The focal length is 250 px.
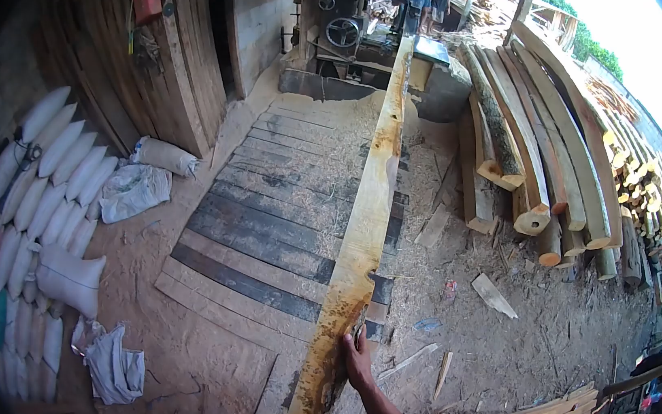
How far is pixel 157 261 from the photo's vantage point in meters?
1.40

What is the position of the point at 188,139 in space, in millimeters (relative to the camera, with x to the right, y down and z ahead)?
(-1107, -526, 1658)

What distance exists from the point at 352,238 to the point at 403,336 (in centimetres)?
98.0

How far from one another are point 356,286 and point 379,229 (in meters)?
0.20

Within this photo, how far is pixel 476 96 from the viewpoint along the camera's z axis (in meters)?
1.76

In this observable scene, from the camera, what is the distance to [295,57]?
2.15 metres

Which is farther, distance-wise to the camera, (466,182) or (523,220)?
(466,182)

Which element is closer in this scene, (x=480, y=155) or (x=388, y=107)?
(x=388, y=107)

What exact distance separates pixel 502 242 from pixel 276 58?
3113mm

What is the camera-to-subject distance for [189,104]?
4.778 ft

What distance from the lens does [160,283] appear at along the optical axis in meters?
1.31

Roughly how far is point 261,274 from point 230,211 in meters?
0.52

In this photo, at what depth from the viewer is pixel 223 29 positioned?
157.8 cm

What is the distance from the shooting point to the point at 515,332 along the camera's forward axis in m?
1.20

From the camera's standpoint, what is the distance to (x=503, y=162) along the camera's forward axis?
3.804 feet

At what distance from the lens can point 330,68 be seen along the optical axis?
7.689 feet

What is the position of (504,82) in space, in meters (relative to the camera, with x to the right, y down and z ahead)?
(1.935, -1.423, 2.038)

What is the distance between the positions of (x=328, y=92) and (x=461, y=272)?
205.0 cm

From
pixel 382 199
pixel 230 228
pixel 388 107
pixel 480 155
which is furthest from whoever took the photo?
pixel 230 228

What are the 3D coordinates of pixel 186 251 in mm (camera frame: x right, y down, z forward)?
(-982, 297, 1466)

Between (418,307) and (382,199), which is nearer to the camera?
(382,199)

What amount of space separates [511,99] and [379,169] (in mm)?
2130

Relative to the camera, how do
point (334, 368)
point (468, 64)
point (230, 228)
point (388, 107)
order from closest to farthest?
point (334, 368) → point (388, 107) → point (230, 228) → point (468, 64)
